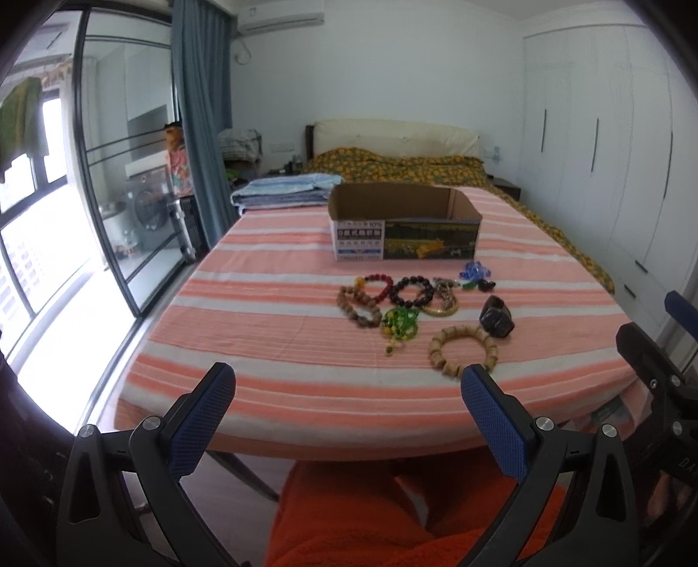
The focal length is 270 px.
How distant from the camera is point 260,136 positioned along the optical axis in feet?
7.733

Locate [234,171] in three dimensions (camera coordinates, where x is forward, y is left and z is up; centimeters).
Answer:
(217.0, 103.7, 108.2)

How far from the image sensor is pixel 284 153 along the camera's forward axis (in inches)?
98.65

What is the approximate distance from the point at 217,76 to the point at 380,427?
2898 millimetres

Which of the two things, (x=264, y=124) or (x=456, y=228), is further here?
(x=264, y=124)

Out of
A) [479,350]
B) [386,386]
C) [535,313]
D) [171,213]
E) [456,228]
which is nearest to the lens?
[386,386]

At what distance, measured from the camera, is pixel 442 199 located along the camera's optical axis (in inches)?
23.98

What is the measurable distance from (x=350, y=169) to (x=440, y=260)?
192.5 centimetres

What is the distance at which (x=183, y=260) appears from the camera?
197.7cm

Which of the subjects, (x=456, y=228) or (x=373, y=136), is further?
(x=373, y=136)

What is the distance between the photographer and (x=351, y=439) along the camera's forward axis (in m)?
0.234

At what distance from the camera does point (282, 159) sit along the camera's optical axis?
100.25 inches

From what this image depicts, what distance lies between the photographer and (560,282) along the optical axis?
42.2 cm

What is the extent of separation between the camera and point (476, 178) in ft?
6.973

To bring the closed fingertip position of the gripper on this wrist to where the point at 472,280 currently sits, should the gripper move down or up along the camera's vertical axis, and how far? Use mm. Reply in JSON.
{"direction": "up", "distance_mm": 49}

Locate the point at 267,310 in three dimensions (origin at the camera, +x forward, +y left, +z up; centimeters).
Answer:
(38.5, 11.7, -3.2)

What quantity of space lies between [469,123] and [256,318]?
2.932 m

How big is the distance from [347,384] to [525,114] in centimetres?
339.4

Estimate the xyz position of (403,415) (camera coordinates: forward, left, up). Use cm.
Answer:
(24.6, -5.7, -12.7)

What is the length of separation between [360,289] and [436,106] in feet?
8.763

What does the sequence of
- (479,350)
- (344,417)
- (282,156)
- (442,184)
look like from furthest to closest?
(282,156) → (442,184) → (479,350) → (344,417)

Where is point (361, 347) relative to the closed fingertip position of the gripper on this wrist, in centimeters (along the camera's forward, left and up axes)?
(19.6, -1.8, -3.7)

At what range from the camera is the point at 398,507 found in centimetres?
24.3

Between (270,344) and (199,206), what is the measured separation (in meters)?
1.838

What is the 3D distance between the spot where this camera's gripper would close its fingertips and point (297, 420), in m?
0.156

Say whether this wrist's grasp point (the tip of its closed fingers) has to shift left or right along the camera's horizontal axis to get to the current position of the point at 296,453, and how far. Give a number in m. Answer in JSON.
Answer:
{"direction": "left", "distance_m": 0.053}

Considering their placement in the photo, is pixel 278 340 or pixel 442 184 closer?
pixel 278 340
